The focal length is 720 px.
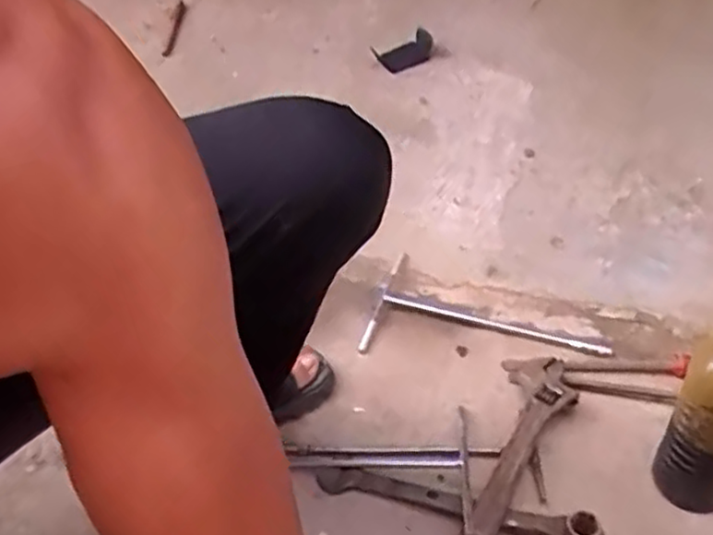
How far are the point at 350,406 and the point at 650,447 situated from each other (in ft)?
1.080

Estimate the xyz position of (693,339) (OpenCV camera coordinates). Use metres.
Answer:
(0.424, 0.091, 0.903)

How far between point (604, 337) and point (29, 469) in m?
0.696

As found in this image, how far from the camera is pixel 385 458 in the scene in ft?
2.541

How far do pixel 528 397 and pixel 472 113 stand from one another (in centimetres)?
53.7

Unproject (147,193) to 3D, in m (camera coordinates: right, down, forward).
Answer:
(-0.073, -0.026, 0.251)

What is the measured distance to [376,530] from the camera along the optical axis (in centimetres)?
72.5

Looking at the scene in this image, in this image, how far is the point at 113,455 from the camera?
292mm

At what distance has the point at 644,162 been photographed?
46.23 inches

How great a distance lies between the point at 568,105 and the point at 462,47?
0.802 feet

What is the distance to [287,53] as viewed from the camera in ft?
4.483

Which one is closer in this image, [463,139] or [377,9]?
[463,139]

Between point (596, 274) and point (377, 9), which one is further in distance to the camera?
point (377, 9)

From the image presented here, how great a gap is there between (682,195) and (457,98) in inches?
15.18

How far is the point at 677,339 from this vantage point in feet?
2.959

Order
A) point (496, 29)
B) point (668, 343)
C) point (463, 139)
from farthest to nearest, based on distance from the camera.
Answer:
point (496, 29), point (463, 139), point (668, 343)

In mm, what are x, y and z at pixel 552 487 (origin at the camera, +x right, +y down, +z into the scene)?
(207, 232, 756)

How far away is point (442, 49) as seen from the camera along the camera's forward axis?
130.5 centimetres

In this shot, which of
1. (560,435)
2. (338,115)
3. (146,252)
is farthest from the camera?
(560,435)

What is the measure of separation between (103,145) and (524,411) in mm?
667

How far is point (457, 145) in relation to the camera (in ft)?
3.790

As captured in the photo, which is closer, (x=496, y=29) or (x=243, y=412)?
(x=243, y=412)

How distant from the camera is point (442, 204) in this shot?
1.075 metres
